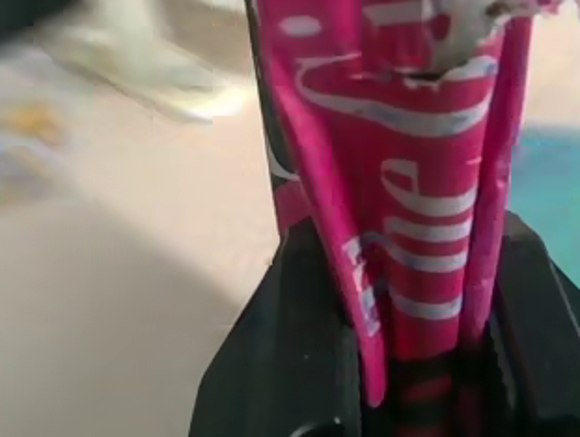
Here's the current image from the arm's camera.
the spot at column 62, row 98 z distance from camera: 47.8 cm
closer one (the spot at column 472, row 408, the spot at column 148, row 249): the spot at column 472, row 408
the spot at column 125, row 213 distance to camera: 39.1 cm
